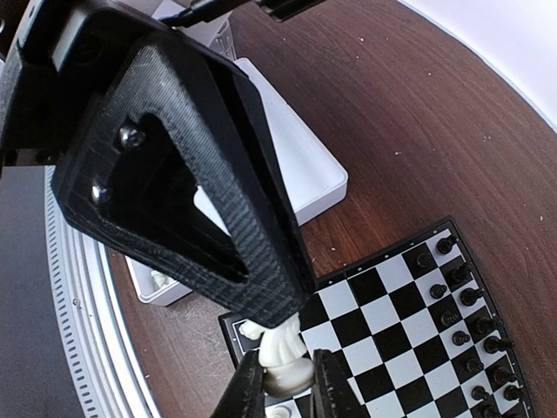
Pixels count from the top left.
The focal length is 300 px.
Which of these two is further from the camera: pixel column 403, row 236, pixel column 107, row 228? Pixel column 403, row 236
I want to know how far pixel column 318, row 171 is from the camera. 0.362 m
With pixel column 208, row 16 as zero, what's the depth of pixel column 468, row 392? 0.136 m
Camera-to-pixel column 430, row 105 range? 0.382 m
depth of pixel column 50, row 150 0.070 m
What's the distance between pixel column 468, row 392 and pixel column 403, row 236? 0.191 m
